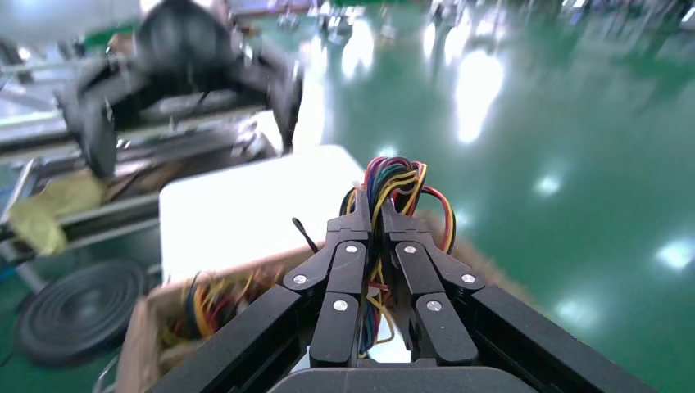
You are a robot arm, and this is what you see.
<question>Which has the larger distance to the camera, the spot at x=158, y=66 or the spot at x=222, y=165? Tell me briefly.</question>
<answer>The spot at x=222, y=165, it's more distant.</answer>
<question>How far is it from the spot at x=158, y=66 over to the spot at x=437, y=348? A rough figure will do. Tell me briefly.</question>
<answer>25cm or so.</answer>
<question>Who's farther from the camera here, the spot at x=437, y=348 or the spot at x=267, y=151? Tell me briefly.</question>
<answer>The spot at x=267, y=151.</answer>
